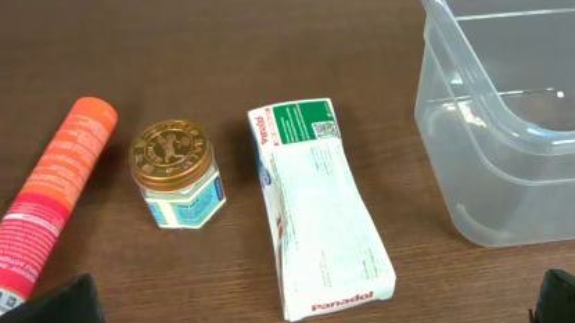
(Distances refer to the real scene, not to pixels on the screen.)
[INFO] direct distance the spot at <277, 94>–the spot at <157, 237>: 5.1 inches
[INFO] depth reading for the spot at <157, 237>: 10.1 inches
[INFO] viewer distance to the spot at <225, 117>: 12.3 inches
[INFO] the spot at <444, 83>-to-spot at <279, 36> depth gap: 5.8 inches
